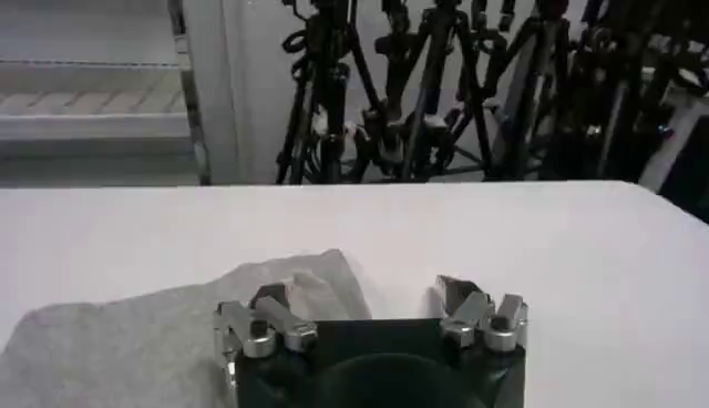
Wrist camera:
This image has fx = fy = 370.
Question: Of the two, the spot at x=157, y=284 and the spot at x=205, y=376, which is closest to the camera?
Answer: the spot at x=205, y=376

Question: Tell me if the spot at x=243, y=213 is nearer to the camera than 630 millimeters. (Y/N)
Answer: Y

Question: Between the spot at x=205, y=376 and the spot at x=19, y=204, how far is it? I need it in millimeters. A rough figure will do.
Answer: 233 millimeters

Question: The spot at x=19, y=204 — depth? I need it in millimeters. A rough figure will do.
Answer: 278 millimeters

Question: What's the range from the camera to the spot at x=275, y=136? I need it in millimeters. A rough figure will do.
Answer: 1220 millimeters

Question: Seen from the camera, which is farther off, the spot at x=635, y=79 or the spot at x=658, y=376?
Answer: the spot at x=635, y=79

Question: Quick check: how far is the spot at x=157, y=284 from the spot at x=658, y=376? I need it in millimeters. A rough figure will do.
Answer: 277 millimeters

